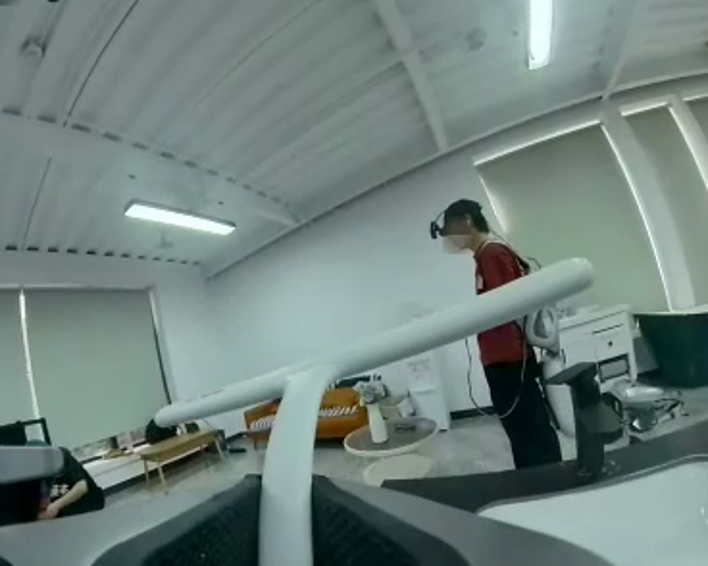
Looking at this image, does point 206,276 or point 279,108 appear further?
point 206,276

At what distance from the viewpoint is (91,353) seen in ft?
8.33

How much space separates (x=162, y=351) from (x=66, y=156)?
2870 millimetres

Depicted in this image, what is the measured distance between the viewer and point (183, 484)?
7.123 feet

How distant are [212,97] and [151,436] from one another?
3.64m

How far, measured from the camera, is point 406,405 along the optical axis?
2805 mm

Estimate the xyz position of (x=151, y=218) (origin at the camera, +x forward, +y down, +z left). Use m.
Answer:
(2.129, -0.628, 1.710)

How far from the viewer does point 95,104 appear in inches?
51.46

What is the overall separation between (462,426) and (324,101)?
323.2 centimetres

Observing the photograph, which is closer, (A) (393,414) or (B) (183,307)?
(A) (393,414)

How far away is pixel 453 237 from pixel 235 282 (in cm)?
362.9

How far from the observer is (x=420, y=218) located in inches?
131.96

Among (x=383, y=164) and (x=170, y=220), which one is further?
(x=383, y=164)

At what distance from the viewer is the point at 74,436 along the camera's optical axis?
200.9 cm

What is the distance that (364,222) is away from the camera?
359.8 cm

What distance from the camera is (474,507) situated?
1.372 feet

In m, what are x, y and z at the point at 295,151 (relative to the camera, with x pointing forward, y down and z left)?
(2.713, -1.286, 0.520)

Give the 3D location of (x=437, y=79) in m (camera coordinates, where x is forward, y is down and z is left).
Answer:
(2.352, -1.737, -0.771)

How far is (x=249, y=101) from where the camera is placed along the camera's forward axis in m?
1.94

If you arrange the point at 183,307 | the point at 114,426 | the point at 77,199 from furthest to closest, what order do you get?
the point at 183,307 > the point at 114,426 > the point at 77,199

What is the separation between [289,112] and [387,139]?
3.785 feet

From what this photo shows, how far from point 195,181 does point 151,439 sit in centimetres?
305.7

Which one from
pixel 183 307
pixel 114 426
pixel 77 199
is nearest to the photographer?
pixel 77 199
